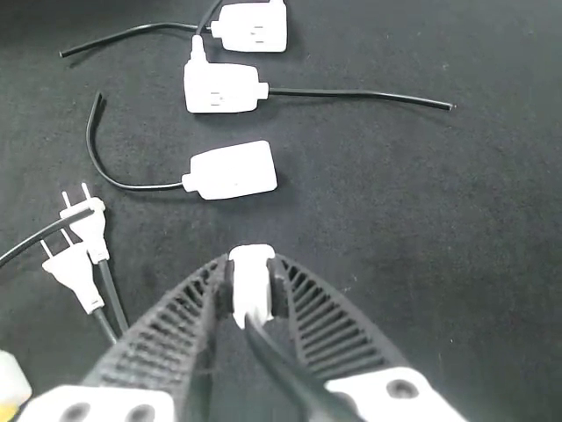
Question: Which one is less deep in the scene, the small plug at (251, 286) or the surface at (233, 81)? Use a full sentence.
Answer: Between the small plug at (251, 286) and the surface at (233, 81), the one closer to the camera is the small plug at (251, 286).

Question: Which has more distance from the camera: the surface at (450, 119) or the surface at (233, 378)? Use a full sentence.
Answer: Ranking the surface at (233, 378) and the surface at (450, 119) by depth, the farther comes out as the surface at (450, 119).

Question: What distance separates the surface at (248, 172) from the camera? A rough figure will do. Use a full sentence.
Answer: The range from the camera to the surface at (248, 172) is 231 mm.

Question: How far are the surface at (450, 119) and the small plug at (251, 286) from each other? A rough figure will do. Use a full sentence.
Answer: The Euclidean distance from the surface at (450, 119) to the small plug at (251, 286) measures 204 mm.

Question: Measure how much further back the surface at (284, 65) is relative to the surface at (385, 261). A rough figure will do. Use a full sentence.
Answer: From the camera, the surface at (284, 65) is more distant than the surface at (385, 261) by 61 mm.

